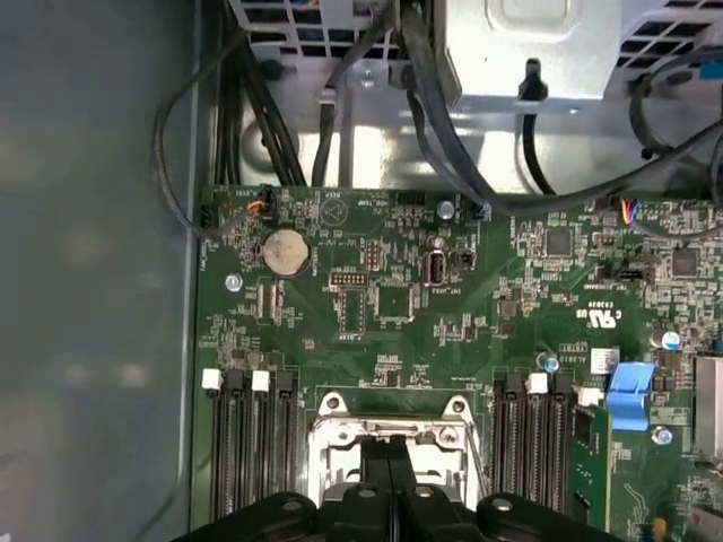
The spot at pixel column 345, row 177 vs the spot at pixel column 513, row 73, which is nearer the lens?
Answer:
It looks like the spot at pixel column 513, row 73 is nearer.
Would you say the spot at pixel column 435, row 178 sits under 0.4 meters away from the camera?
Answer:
yes
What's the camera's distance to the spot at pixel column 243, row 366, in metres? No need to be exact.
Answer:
Roughly 0.20 meters.
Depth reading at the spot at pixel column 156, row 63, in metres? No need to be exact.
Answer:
Maybe 0.16 meters.
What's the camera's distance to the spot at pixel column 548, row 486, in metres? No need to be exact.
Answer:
The spot at pixel column 548, row 486 sits about 0.20 meters away.
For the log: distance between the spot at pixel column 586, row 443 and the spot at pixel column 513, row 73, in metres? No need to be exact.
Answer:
Approximately 0.15 meters.
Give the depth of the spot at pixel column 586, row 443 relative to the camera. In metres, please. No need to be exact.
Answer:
The depth is 0.18 meters.
